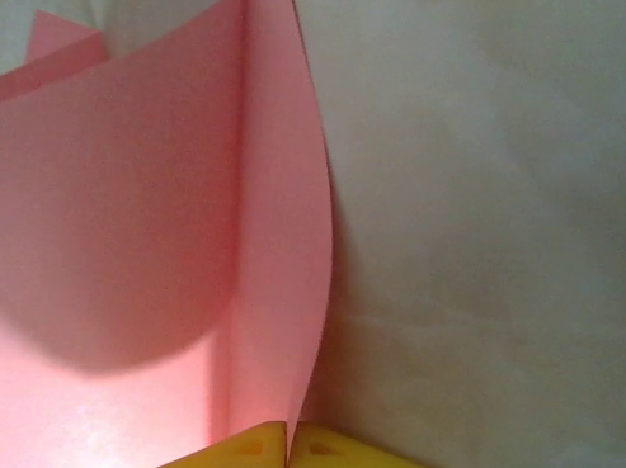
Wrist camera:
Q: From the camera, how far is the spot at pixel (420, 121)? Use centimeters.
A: 6.3 cm
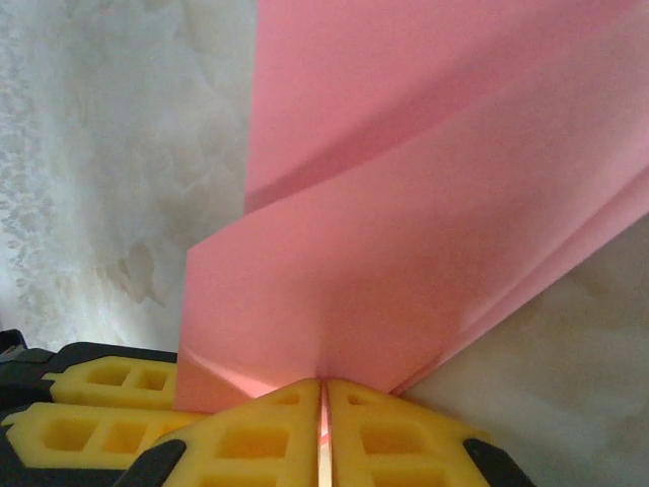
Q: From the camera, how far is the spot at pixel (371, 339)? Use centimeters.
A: 7.7 cm
